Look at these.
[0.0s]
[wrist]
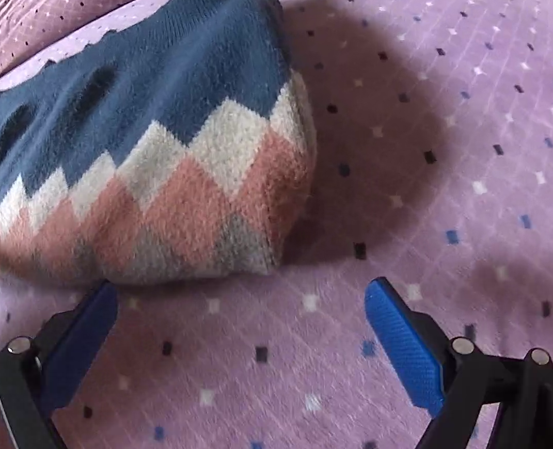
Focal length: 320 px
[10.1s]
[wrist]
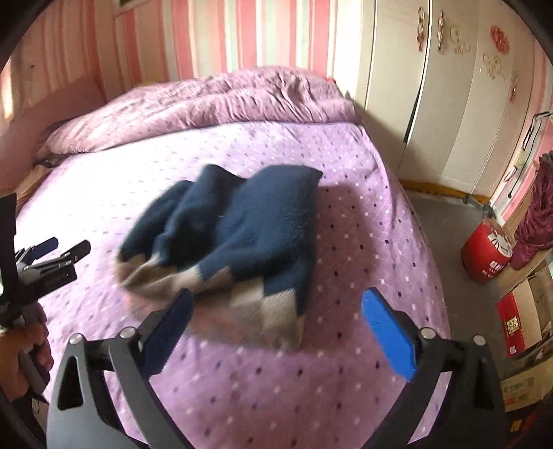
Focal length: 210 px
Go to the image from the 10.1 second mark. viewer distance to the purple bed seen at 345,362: 23.2 centimeters
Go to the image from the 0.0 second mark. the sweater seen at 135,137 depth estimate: 16.6 centimeters
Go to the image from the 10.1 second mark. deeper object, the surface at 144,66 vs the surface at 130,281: The surface at 144,66
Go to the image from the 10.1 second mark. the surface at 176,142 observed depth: 69.1 centimeters
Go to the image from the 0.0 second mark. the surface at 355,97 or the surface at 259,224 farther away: The surface at 355,97
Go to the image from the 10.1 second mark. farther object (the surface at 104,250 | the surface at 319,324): The surface at 104,250
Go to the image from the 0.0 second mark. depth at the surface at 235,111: 14.7 centimeters
